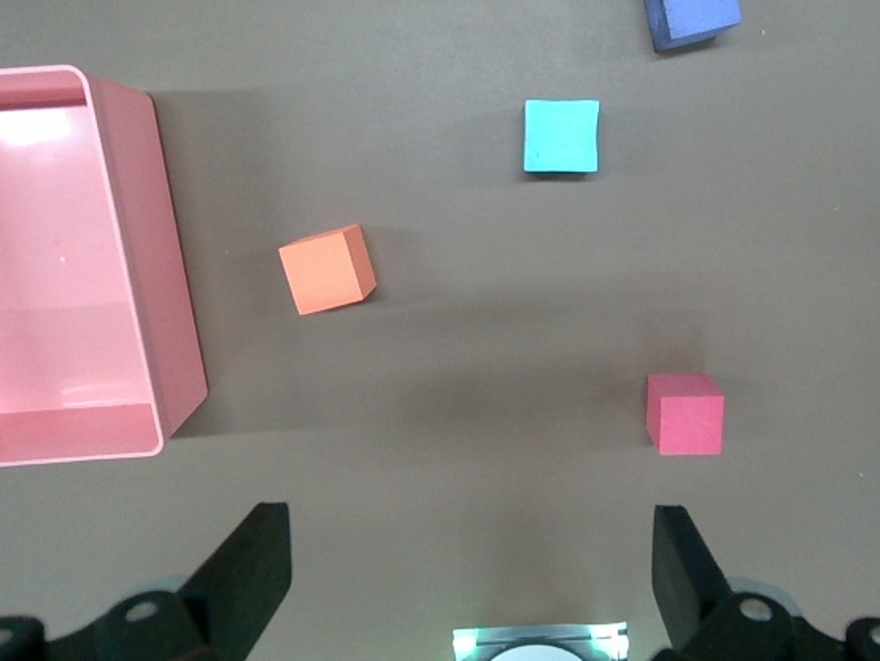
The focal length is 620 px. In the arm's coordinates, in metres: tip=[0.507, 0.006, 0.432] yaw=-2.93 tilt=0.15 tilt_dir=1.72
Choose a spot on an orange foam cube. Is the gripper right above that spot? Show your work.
Orange foam cube: at (329, 272)
Where the gripper would land: (506, 242)
Gap right in the picture ≈ -0.154 m
Gap up in the picture ≈ -0.013 m
Picture right, in the arm's axes = (cos(yaw), sin(yaw)) = (cos(-2.93), sin(-2.93)) = (-0.978, -0.210)
Picture up, in the arm's axes = (-sin(yaw), cos(yaw)) = (0.210, -0.978)
Move = gap right × picture right + gap up × picture up = -0.154 × (-0.978, -0.210) + (-0.013) × (0.210, -0.978) = (0.148, 0.045) m
Goal = tip + move = (0.507, 0.006) + (0.148, 0.045) = (0.655, 0.051) m
Length of the move = √(0.148² + 0.045²) = 0.155 m
Lined up (within 0.02 m)? 0.155 ≥ 0.02, so no
